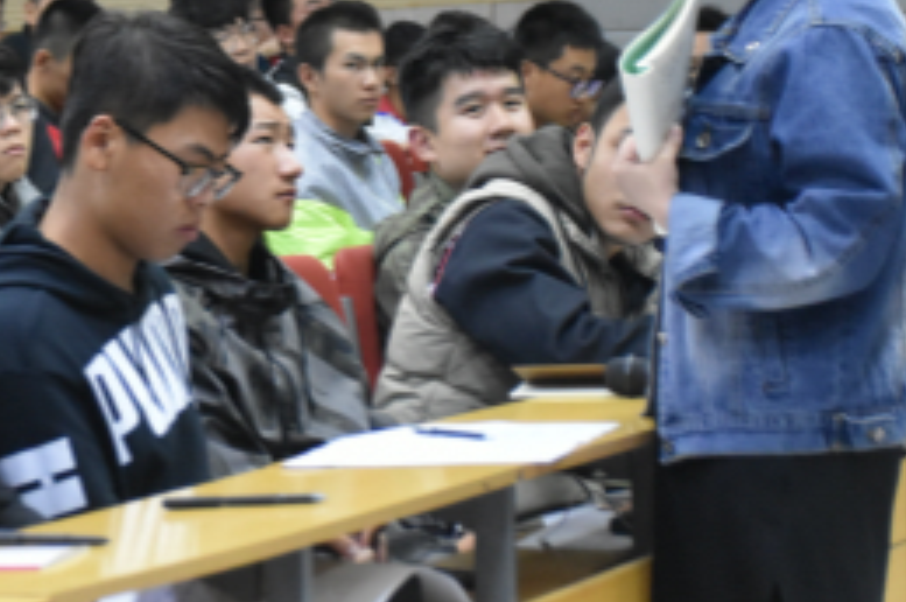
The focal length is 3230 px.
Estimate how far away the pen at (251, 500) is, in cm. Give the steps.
Edge pixels: (161, 502), (322, 499)
Actual span across the line of sight ≈ 15.9 cm
Span in the image = √((322 - 161)² + (502 - 499)²) = 161 px
Depth = focal length · actual span / span in the image = 3230 · 15.9 / 161 = 319.0 cm
